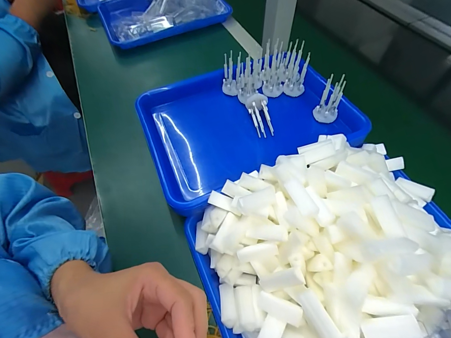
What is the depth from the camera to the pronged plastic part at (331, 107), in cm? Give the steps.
Opposite edges: (344, 73), (321, 122)
Actual size across the line of sight ≈ 8.7 cm
Apparent size = sqrt((344 - 321)^2 + (122 - 73)^2) = 54 px
Focal length ≈ 240 px
Depth = focal length * actual size / apparent size = 240 * 8.7 / 54 = 38.7 cm
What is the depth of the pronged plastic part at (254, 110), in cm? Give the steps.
Opposite edges: (256, 93), (265, 137)
Actual size across the line of sight ≈ 7.8 cm
Apparent size = sqrt((265 - 256)^2 + (137 - 93)^2) = 45 px
Depth = focal length * actual size / apparent size = 240 * 7.8 / 45 = 41.6 cm
